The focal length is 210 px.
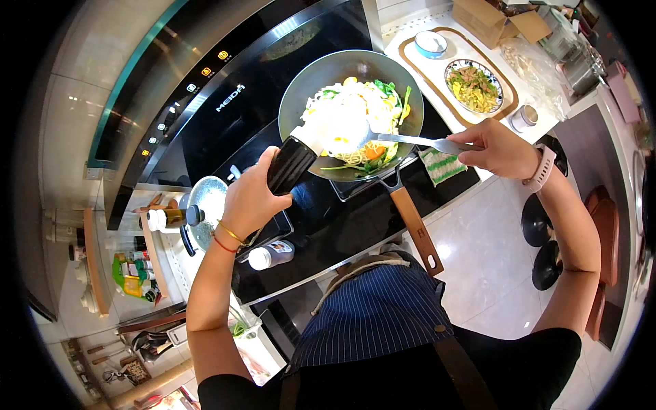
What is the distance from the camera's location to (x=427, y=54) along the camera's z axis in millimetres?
482

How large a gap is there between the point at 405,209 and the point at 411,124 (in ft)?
0.63

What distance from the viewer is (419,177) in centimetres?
75.5

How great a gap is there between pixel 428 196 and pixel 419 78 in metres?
0.44

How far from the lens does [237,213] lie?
26.3cm

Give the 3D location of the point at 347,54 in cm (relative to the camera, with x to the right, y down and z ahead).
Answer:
(2.7, -36.3, 41.8)

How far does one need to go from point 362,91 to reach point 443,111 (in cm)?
24.2

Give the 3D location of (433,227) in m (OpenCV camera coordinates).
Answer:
(0.604, 0.147, 1.199)

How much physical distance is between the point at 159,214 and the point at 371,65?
2.729ft

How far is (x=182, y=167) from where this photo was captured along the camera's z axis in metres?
0.72

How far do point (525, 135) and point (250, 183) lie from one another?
0.73 meters

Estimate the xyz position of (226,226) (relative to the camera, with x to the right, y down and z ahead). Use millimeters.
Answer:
(-149, 31, 257)

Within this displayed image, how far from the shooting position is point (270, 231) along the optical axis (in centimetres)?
59.0

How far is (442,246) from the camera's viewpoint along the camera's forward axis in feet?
3.91

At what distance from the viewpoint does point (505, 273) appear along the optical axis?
100.6 cm

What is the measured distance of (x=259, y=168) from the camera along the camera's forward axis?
293 mm

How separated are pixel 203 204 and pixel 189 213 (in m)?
0.05

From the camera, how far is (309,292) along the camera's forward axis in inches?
50.69
